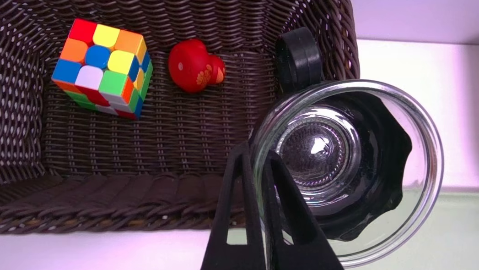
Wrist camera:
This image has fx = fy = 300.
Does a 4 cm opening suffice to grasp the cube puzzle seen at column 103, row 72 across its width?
no
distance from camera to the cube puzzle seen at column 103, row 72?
22.7 cm
